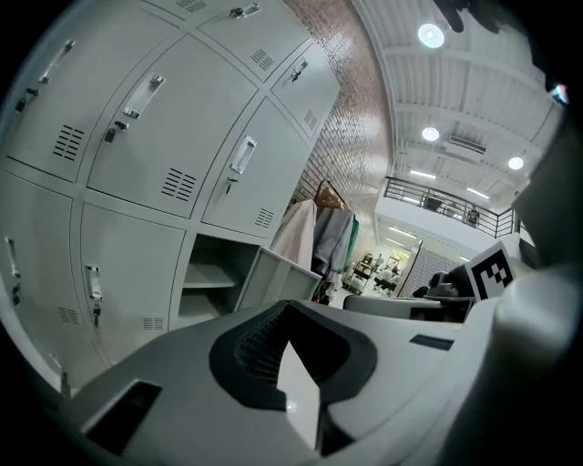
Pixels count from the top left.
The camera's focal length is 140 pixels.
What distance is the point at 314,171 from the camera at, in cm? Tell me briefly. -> 123.6 cm.
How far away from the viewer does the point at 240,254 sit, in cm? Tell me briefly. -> Close to 64.3 cm.
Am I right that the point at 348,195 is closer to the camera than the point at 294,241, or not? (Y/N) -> N
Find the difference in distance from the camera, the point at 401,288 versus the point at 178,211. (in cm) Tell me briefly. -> It's 207.4 cm deeper.
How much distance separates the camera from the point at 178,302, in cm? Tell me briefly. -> About 32.7 cm from the camera.
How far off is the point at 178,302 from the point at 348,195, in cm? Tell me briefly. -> About 228.3 cm, straight-line.
